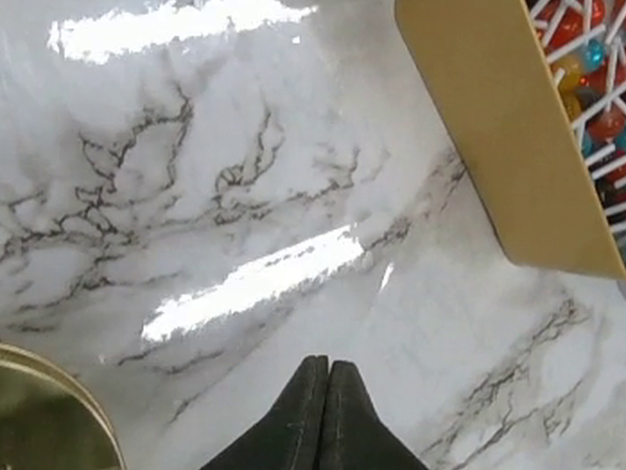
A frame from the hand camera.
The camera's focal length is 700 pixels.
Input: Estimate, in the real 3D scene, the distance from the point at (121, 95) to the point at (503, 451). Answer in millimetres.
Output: 191 millimetres
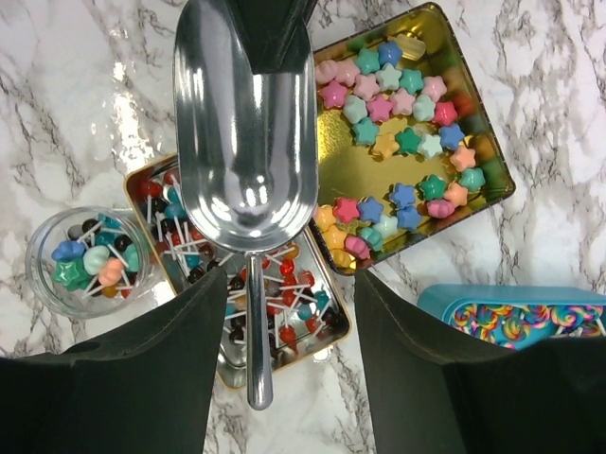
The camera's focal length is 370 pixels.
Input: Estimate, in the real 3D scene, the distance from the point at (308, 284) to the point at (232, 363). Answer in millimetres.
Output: 98 millimetres
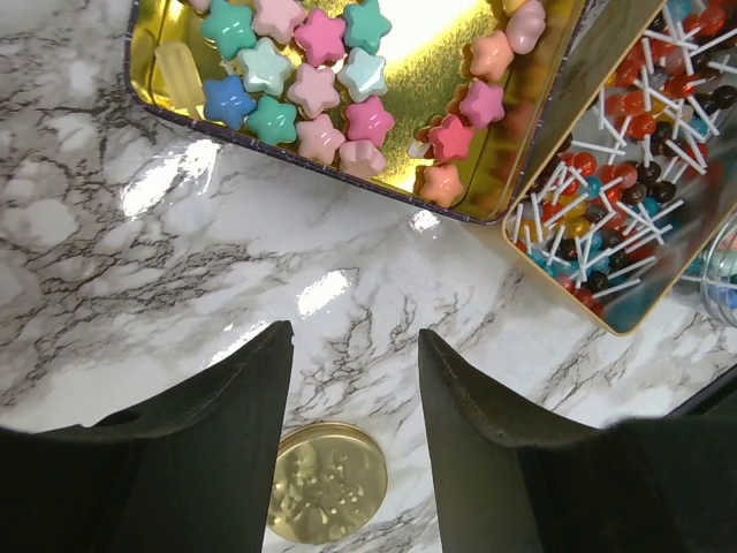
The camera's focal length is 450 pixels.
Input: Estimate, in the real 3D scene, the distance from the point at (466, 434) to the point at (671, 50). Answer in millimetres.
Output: 284 millimetres
